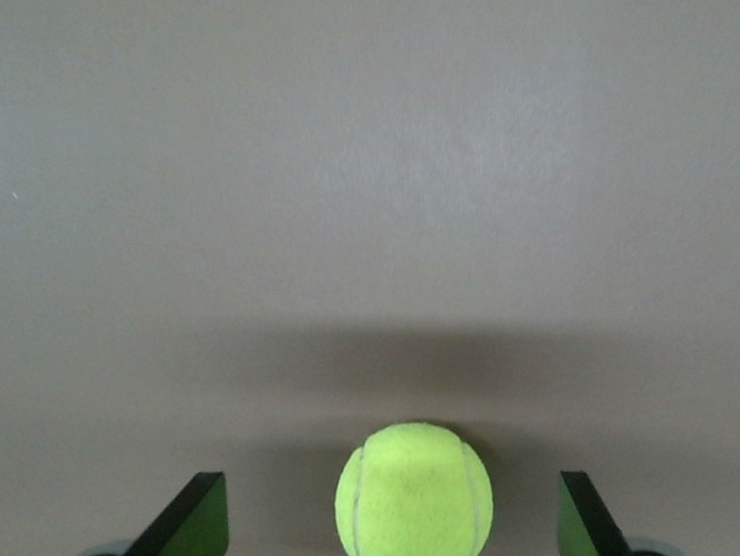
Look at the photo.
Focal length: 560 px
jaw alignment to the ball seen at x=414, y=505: Right: 0.4cm, then down: 3.3cm
